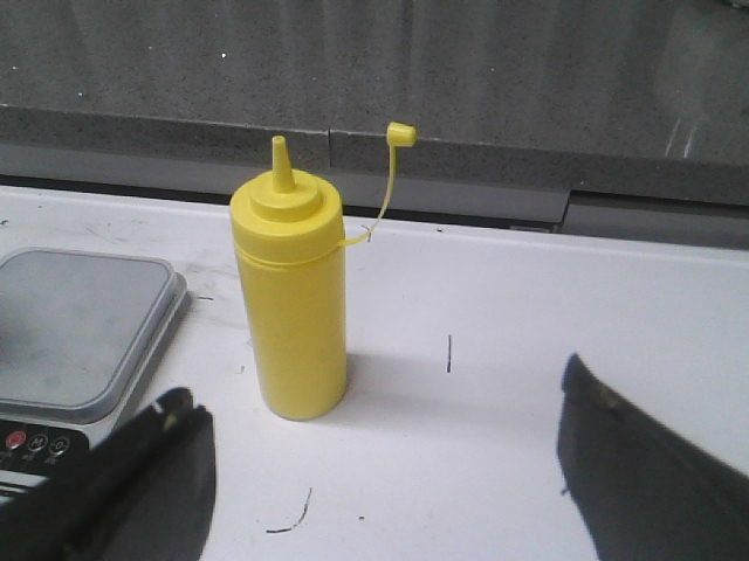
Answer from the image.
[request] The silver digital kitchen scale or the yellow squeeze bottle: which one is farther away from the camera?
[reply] The silver digital kitchen scale.
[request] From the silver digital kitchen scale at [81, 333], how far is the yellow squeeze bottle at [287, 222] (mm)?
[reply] About 202 millimetres.
